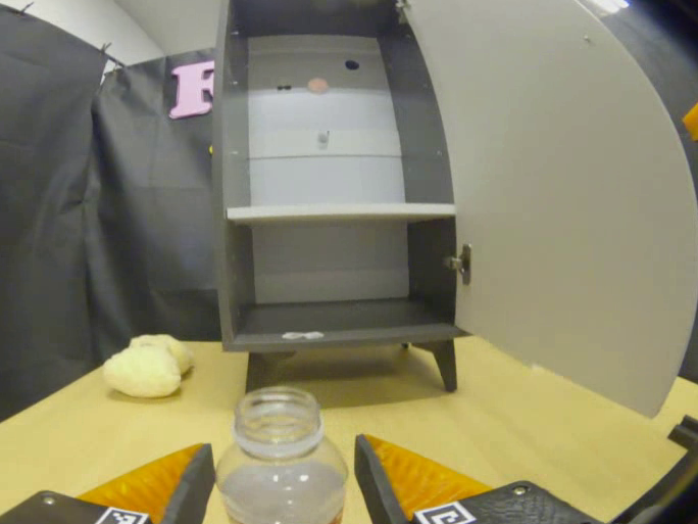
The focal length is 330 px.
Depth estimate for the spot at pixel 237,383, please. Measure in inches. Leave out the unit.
22.2

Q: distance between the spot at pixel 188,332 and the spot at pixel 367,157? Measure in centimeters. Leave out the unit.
83.8

